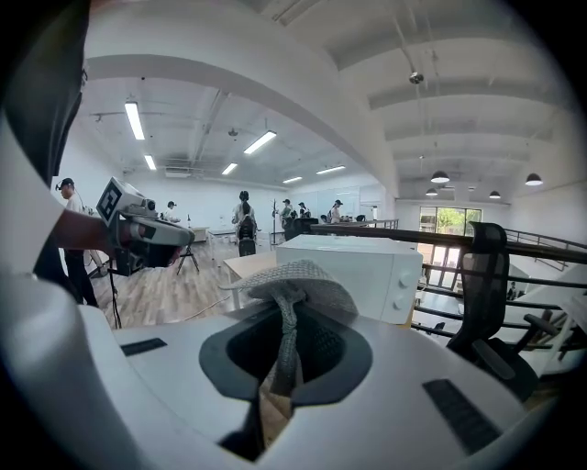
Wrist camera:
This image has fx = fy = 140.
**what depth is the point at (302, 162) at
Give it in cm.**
581.5cm

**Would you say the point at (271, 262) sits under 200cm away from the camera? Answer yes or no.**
Yes

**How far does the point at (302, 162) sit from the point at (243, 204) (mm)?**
4176mm

